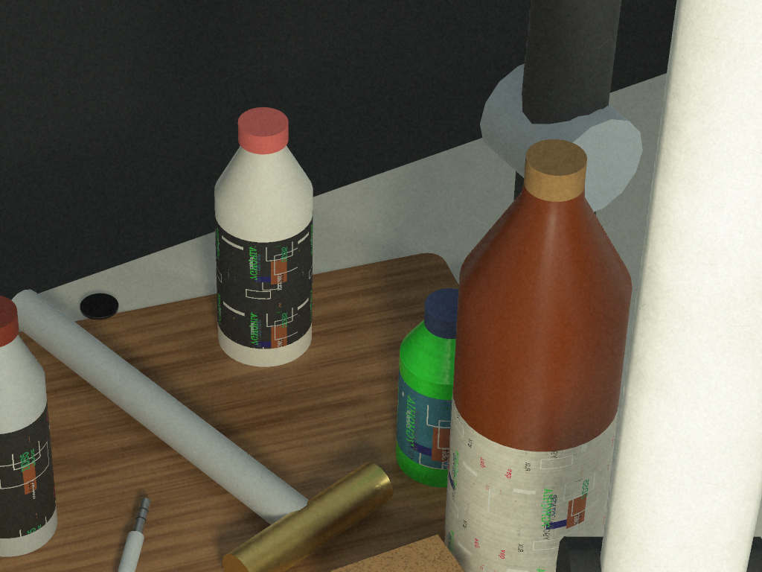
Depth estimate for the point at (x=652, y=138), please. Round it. 6ft, roughly.
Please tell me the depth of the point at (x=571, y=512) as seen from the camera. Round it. 4ft.
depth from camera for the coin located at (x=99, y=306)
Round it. The depth is 5ft.
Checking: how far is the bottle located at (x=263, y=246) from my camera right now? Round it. Maybe 5ft.
